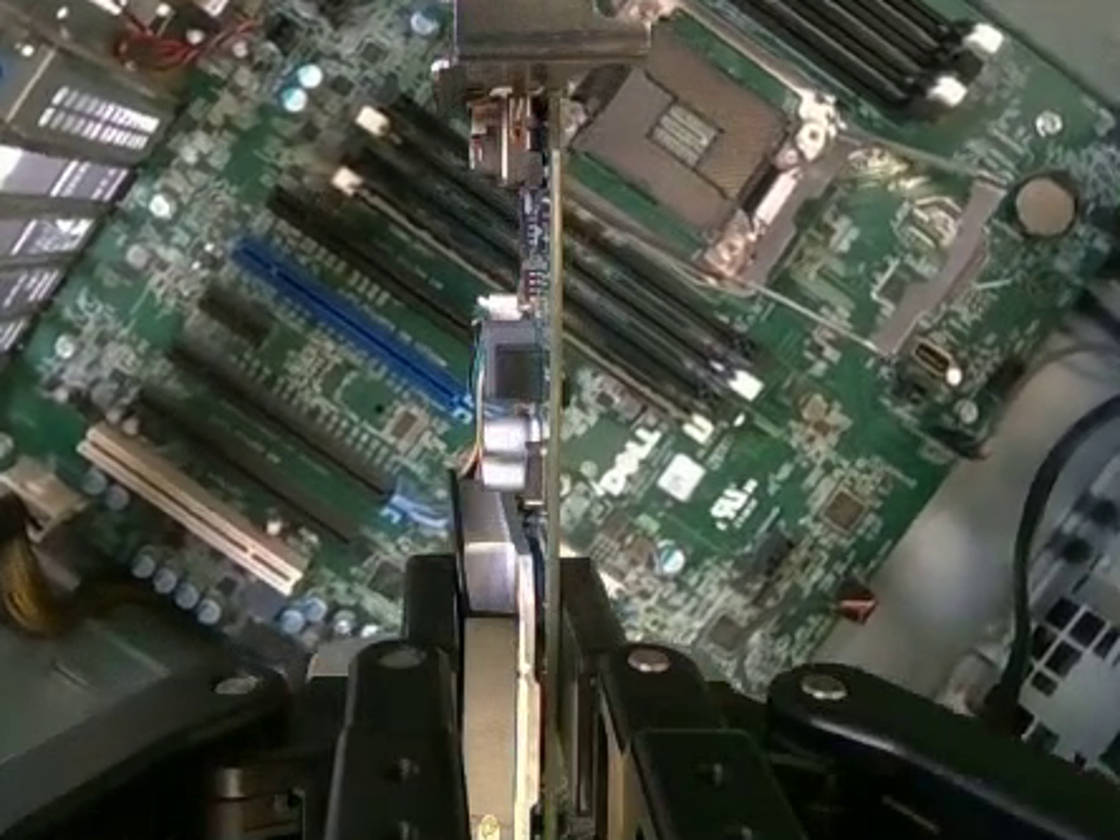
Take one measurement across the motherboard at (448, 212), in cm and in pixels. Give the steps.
Real span ≈ 28.9 cm
Edges: (195, 48), (914, 516)
Apparent span = sqrt((914 - 195)^2 + (516 - 48)^2) = 858 px
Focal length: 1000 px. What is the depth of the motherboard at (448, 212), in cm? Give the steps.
Depth = focal length * real span / apparent span = 1000 * 28.9 / 858 = 33.7 cm
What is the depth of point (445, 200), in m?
0.329
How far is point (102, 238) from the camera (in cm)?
33.7
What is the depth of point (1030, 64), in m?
0.327
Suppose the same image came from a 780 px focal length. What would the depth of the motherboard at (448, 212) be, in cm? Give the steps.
Depth = focal length * real span / apparent span = 780 * 28.9 / 858 = 26.3 cm
